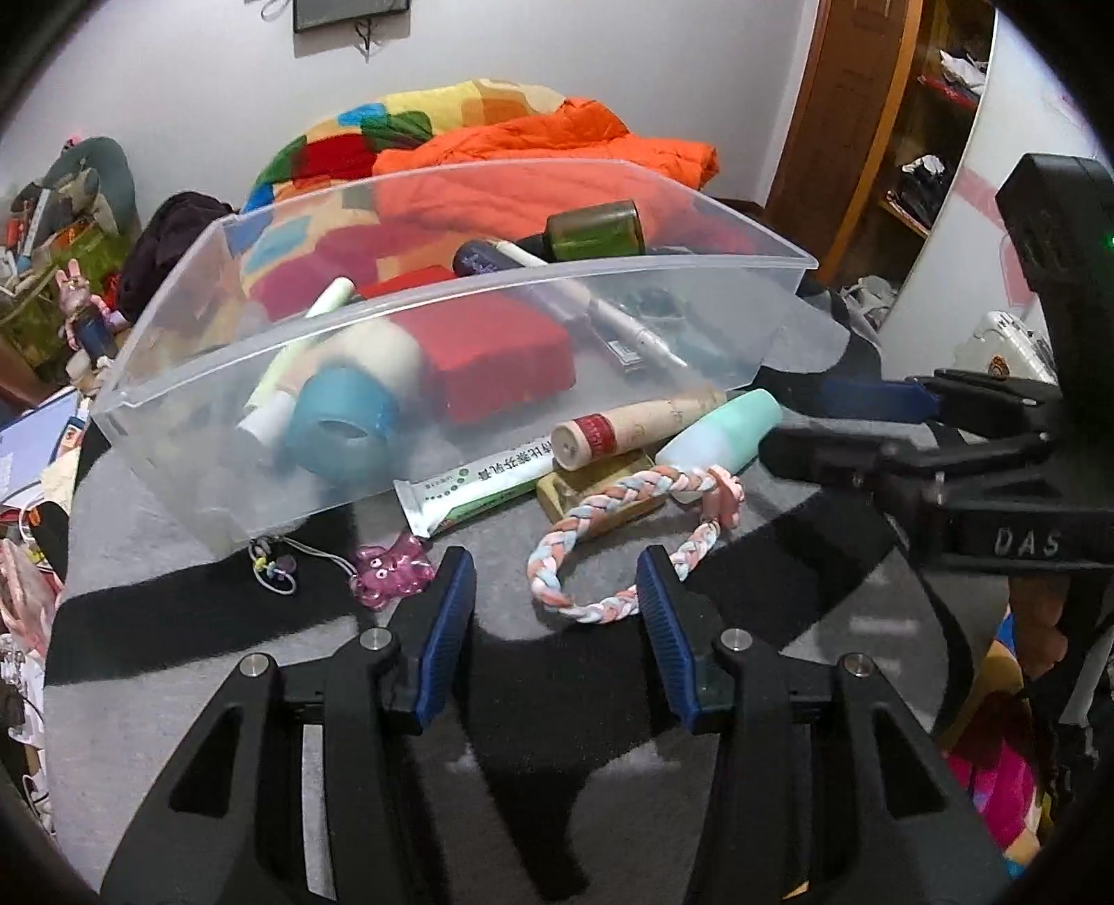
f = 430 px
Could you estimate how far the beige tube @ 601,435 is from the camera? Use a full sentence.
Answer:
The range from the camera to the beige tube @ 601,435 is 13.0 centimeters.
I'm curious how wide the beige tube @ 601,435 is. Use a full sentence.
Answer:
To grasp the beige tube @ 601,435, the gripper must open about 1.4 centimeters.
